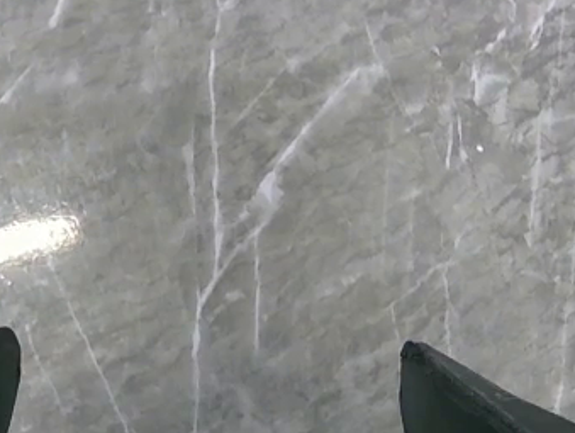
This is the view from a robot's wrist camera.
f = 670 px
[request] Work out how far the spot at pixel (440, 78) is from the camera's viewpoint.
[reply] 0.372 m
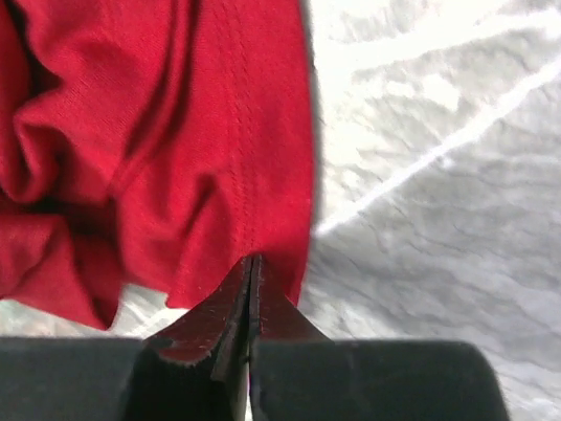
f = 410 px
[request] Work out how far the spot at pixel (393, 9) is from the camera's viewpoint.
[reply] 0.095 m
